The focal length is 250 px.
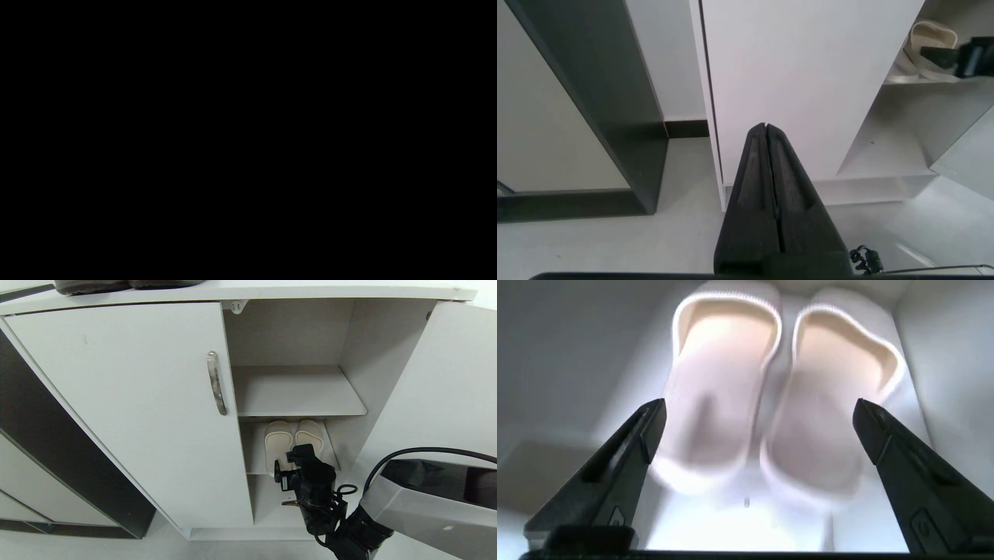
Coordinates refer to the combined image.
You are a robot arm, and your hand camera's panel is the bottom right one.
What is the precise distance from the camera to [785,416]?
20.2cm

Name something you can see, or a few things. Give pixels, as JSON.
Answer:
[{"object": "cream slippers", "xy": [778, 428]}]

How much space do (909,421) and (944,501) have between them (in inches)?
6.87

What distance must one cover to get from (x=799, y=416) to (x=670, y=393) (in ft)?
0.34

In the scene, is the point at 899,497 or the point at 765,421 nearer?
the point at 899,497

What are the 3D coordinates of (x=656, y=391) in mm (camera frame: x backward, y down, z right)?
(-215, -24, -75)

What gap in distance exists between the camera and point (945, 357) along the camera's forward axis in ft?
0.69

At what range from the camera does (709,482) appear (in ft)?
0.59

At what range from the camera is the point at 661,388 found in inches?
8.51

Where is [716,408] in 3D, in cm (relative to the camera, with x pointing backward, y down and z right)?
(-20.1, -0.9, -2.2)

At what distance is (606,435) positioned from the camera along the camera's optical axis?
19.5cm

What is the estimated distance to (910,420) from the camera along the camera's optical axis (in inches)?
8.67

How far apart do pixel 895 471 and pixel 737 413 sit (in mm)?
126

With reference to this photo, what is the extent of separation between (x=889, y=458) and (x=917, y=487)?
18 millimetres

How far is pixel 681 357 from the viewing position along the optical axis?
217 millimetres

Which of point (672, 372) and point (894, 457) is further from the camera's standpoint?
point (672, 372)

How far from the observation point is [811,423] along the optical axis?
19.9 centimetres
